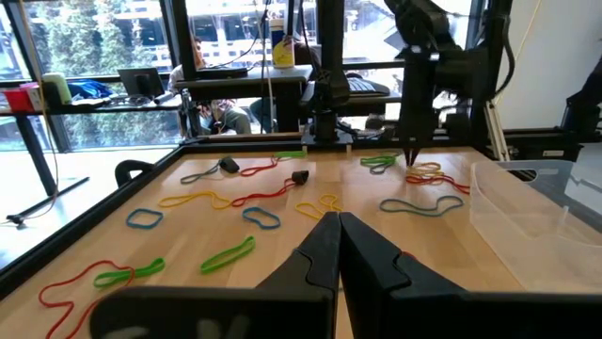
What is the distance between the point at column 570, row 109 and the point at column 550, row 63, measured point to point, in m? 2.44 metres.
Can you see whether the point at column 50, row 123 or the point at column 545, row 40 is farther from the camera? The point at column 50, row 123.
What distance separates the point at column 172, row 240 from the point at column 11, row 242, in m? 2.57 metres.
